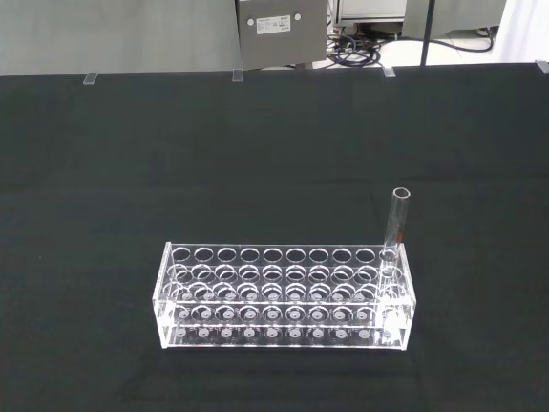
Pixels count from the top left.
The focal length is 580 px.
[INFO] camera depth of the rack located at 285,296: 23.3 in
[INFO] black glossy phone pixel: Not found
[INFO] measured distance the spot at 543,383 to the spot at 230,12: 56.2 in
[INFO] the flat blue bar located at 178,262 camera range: Flat blue bar not visible
[INFO] tube pixel: 399,226
